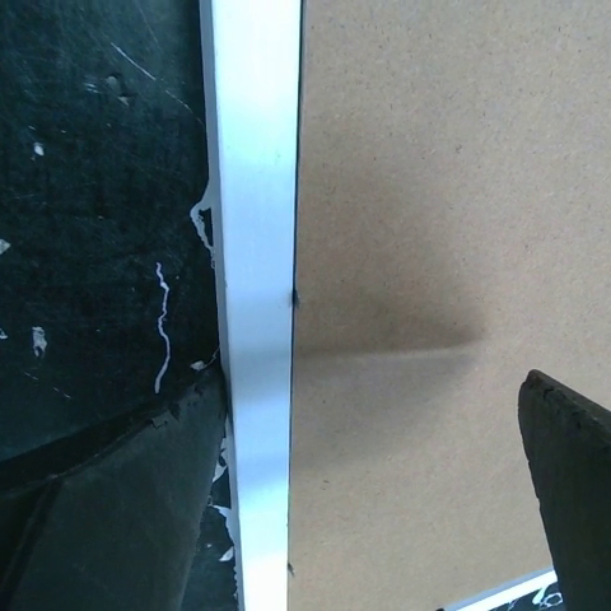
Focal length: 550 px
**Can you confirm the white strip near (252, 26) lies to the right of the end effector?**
no

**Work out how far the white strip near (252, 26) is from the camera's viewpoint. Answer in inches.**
3.9in

